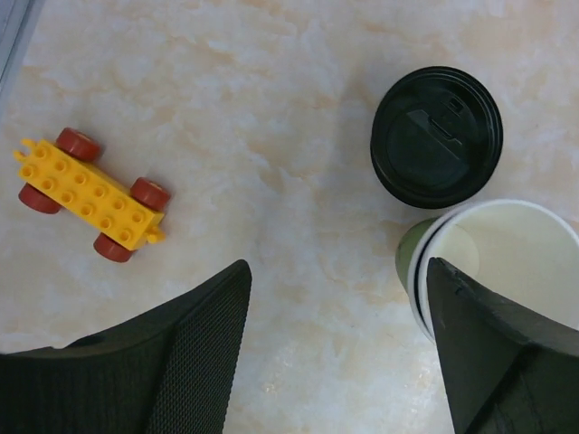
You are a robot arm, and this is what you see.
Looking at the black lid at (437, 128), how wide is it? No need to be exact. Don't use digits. Four inches.
